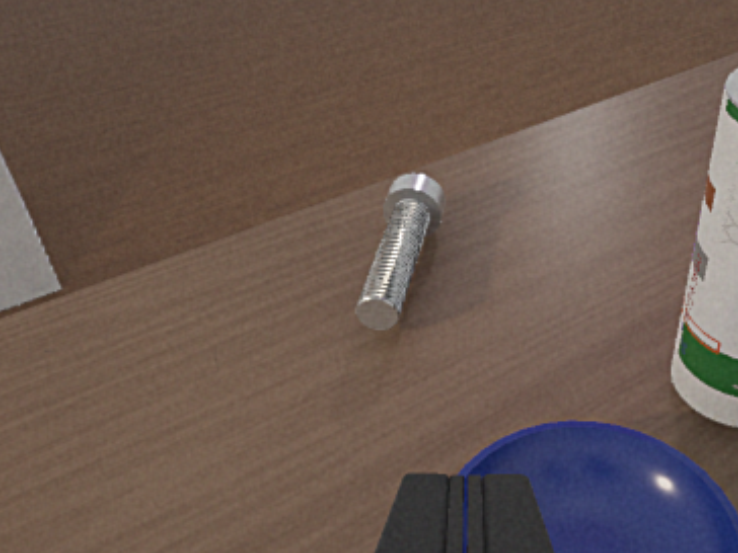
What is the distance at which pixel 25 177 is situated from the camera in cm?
188.2

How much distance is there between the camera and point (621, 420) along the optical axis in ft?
0.949

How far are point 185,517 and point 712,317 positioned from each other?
7.95 inches

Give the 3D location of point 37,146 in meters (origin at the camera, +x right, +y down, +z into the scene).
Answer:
(-0.804, -0.318, 2.004)

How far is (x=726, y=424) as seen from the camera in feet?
0.900

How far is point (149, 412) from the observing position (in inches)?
12.86

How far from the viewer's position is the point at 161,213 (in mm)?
1692

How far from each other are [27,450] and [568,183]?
301 mm

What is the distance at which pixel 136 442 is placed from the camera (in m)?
0.314

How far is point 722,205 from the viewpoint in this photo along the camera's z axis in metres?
0.233

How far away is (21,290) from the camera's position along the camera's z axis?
4.822ft

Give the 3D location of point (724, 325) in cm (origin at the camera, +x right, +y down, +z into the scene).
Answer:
(12.5, 1.7, 25.1)
